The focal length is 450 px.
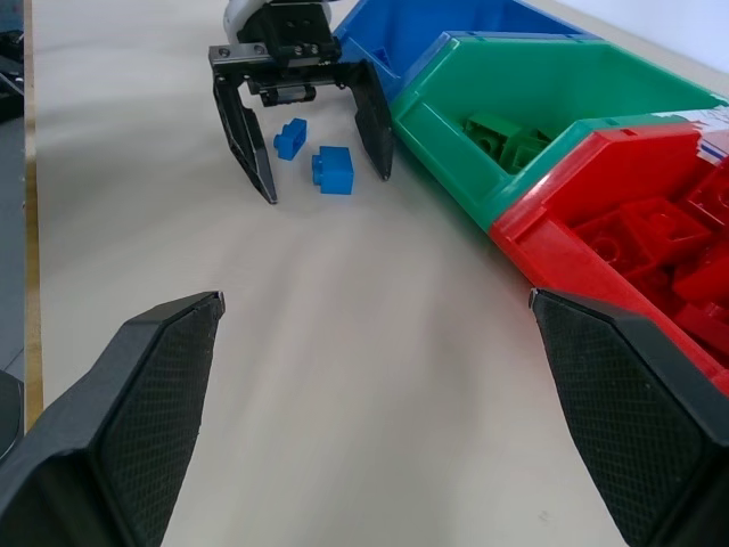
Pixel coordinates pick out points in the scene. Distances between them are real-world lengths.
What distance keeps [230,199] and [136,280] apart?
7.6cm

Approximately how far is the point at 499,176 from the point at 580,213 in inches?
1.78

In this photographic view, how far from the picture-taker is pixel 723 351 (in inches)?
7.22

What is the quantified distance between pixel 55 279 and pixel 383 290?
152 millimetres

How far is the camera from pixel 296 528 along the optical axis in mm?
142

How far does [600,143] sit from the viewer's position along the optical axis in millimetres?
204

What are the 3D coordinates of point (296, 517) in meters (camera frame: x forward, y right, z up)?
(0.144, -0.020, -0.079)

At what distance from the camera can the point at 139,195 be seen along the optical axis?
25.6 centimetres

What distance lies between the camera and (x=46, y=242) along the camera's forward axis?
8.63 inches

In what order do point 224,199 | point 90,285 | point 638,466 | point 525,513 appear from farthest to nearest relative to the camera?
point 224,199, point 90,285, point 525,513, point 638,466

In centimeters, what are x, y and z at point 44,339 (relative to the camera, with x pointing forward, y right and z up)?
(18.0, -12.7, -2.7)

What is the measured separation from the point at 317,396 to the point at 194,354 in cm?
10.1

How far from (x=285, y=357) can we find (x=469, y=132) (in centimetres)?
20.0

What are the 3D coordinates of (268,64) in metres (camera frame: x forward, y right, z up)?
(0.262, -0.052, 0.121)

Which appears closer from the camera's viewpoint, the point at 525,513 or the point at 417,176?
the point at 525,513

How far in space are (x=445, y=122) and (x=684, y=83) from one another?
162mm

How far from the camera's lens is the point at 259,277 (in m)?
0.221

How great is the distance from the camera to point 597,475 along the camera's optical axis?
3.01 inches

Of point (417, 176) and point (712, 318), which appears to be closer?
point (712, 318)

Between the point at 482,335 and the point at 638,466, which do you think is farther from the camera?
the point at 482,335

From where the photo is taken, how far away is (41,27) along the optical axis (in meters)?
0.403

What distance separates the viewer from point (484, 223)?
232 millimetres

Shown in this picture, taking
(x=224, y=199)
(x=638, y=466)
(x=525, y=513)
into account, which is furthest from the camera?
(x=224, y=199)
